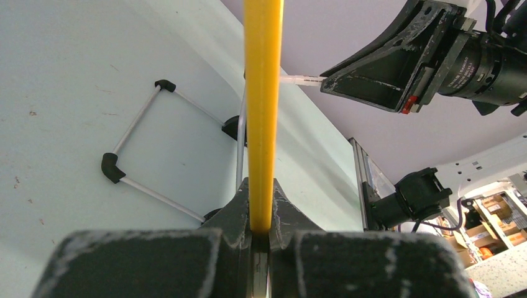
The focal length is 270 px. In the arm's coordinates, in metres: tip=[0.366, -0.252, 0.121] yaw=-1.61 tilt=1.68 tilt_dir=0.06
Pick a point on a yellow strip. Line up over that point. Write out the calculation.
Yellow strip: at (262, 18)
Where the gripper would land: (159, 258)
Offset right in the image ~ -0.066 m (measured in the arm's xy plane; from this camera angle, the point appears right of the landing spot)
Offset up in the image ~ -0.047 m (measured in the arm's xy plane; from this camera angle, the point appears above the landing spot)
Image right, in the arm's axes = (cos(yaw), sin(yaw)) = (cos(-1.61), sin(-1.61)) = (-0.039, -0.999)
Image up, in the arm's axes = (-sin(yaw), cos(yaw)) = (0.999, -0.039)
Move = offset right * image right + offset up * image up = -0.066 * (-0.039, -0.999) + (-0.047) * (0.999, -0.039) = (-0.044, 0.068) m
New position = tip + move = (0.366, -0.252) + (-0.044, 0.068) = (0.322, -0.184) m
Length of the move = sqrt((-0.044)**2 + 0.068**2) = 0.081 m
Lined up before the move (within 0.02 m)? 0.081 >= 0.02, so no
